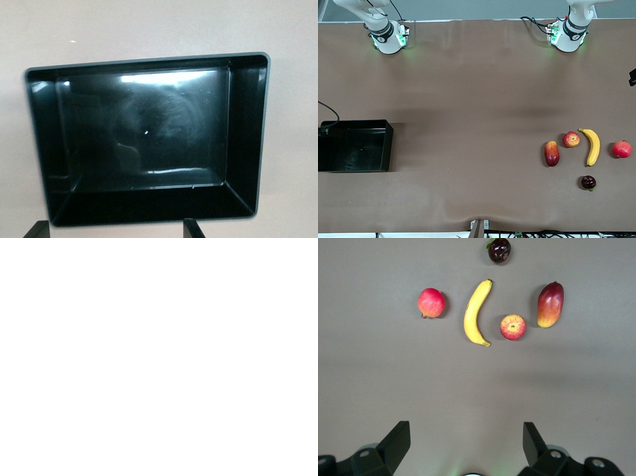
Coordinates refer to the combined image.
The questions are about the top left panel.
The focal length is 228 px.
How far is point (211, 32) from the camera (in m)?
0.38
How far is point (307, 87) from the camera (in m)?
0.39
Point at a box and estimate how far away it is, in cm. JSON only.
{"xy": [148, 140], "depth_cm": 42.0}
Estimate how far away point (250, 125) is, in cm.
34.7
